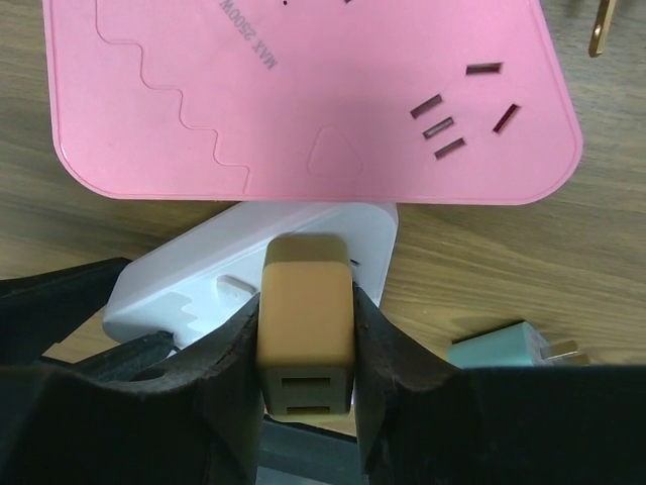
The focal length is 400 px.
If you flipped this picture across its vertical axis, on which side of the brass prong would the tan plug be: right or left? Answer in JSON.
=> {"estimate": "right"}
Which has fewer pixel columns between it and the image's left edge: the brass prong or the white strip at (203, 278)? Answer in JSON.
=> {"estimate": "the white strip"}
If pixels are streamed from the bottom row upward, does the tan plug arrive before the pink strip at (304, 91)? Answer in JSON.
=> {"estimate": "yes"}
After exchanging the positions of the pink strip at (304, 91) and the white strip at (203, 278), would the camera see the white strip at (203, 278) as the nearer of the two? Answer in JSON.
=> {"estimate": "yes"}
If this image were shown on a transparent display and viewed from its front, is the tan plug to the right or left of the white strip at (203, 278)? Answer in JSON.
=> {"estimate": "right"}
